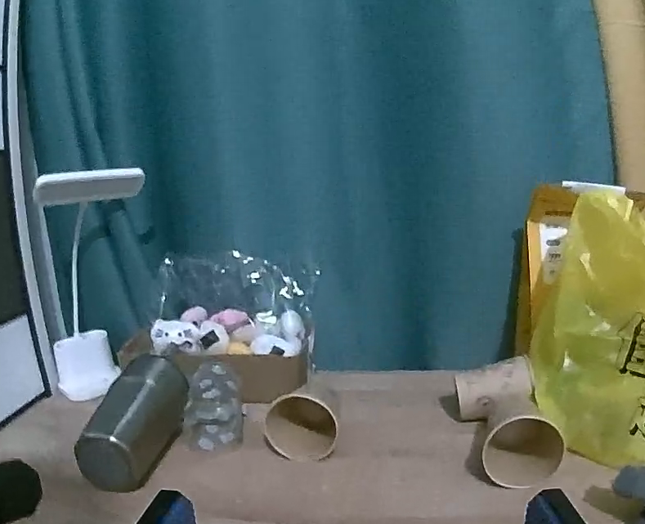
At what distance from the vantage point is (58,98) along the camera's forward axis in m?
0.637

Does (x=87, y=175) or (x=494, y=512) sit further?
(x=87, y=175)

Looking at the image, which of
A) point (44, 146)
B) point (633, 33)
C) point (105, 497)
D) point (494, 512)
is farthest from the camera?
point (44, 146)

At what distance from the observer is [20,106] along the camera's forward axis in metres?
0.635

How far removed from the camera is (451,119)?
60.5cm

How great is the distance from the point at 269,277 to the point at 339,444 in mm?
258

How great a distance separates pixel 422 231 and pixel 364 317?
0.156m

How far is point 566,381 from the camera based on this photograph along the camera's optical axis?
0.457 metres

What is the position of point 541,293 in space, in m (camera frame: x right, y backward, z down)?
(0.255, -0.551, 0.030)

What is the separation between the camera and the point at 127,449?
411 millimetres

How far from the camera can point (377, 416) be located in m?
0.555

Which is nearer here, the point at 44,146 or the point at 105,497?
the point at 105,497

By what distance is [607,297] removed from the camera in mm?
431

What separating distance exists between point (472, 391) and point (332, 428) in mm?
154

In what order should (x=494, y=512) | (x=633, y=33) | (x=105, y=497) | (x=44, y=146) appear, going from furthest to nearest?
(x=44, y=146) > (x=633, y=33) > (x=105, y=497) > (x=494, y=512)

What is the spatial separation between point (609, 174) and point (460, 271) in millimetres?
255

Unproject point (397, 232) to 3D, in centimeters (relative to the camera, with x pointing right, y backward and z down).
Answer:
(10.1, -67.7, -4.1)

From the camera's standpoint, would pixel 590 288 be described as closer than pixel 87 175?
Yes

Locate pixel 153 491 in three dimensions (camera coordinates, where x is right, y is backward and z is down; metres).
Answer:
(-0.166, -0.423, 0.210)

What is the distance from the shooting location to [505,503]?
36.5cm

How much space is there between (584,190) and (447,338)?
28.1 centimetres

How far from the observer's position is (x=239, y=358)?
594 millimetres

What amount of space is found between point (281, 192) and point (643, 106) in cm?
51.4
